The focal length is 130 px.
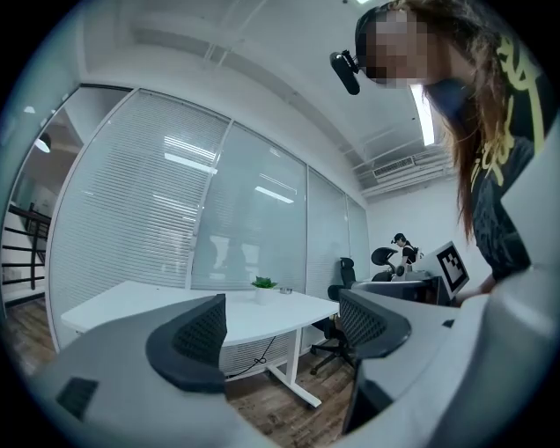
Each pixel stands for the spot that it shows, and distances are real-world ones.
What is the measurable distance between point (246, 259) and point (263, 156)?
1.046 m

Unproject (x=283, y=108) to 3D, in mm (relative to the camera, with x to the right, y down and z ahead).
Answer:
(43, -1813, 1699)

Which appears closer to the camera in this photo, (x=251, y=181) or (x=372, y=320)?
(x=372, y=320)

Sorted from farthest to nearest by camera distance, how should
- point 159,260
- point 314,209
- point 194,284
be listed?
point 314,209 > point 194,284 > point 159,260

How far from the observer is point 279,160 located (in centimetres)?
144.0

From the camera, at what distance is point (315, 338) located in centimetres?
125.8

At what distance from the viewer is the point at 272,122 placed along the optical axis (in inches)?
58.33

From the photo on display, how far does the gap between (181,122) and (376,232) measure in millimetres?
3759

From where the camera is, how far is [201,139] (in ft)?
3.069

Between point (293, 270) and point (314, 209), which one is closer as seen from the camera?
point (293, 270)

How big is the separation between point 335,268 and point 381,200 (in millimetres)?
2382

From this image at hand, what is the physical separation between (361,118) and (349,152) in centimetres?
95.5

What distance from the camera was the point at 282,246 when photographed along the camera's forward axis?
4.042ft

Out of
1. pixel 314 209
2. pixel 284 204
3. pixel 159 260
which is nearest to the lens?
pixel 159 260

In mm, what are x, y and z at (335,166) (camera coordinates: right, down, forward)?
(1029, -1078, 2273)

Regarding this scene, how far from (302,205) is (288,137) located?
965 mm

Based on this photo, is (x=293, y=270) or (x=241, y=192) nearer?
(x=241, y=192)

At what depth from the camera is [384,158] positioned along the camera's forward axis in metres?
2.462

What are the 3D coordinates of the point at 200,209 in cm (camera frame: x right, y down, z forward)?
(-56.1, -10.6, 85.5)

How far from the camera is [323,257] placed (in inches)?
62.10

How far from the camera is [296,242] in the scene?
4.419 ft

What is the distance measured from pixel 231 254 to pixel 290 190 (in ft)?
2.994

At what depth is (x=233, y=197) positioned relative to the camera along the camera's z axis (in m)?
1.035
